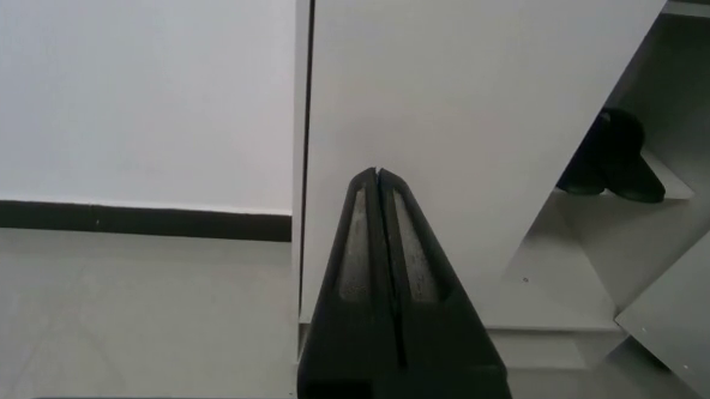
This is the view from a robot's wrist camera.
From the viewpoint of this photo, pixel (419, 185) is 338 millimeters away.
Between pixel (575, 36) and pixel (673, 115), the one more in the foreground is pixel (575, 36).
Seen from the camera, pixel (695, 253) lies further off than pixel (515, 72) by about 182 millimeters.
The distance between the lens and pixel (527, 159) is 333 millimeters.
The distance between the lens and pixel (228, 233) is 724 millimeters.
